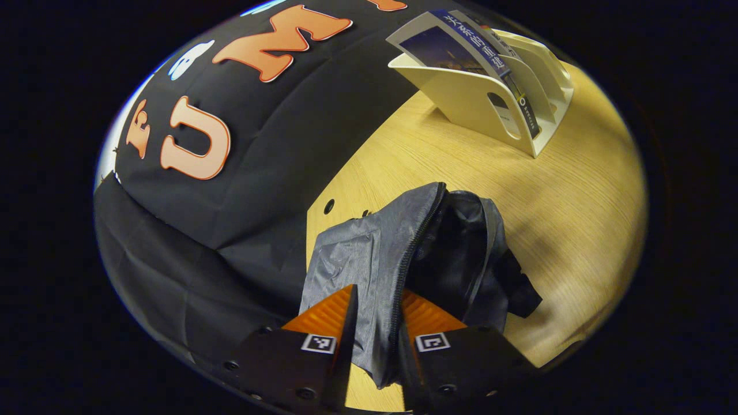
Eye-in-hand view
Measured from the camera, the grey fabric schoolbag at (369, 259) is 27.8 cm away.
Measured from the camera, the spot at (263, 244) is 79.5 cm away.
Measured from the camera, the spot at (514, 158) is 19.6 cm away.
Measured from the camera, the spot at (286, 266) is 87.5 cm away.
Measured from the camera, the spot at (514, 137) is 17.6 cm away.
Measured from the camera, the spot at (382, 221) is 29.8 cm away.
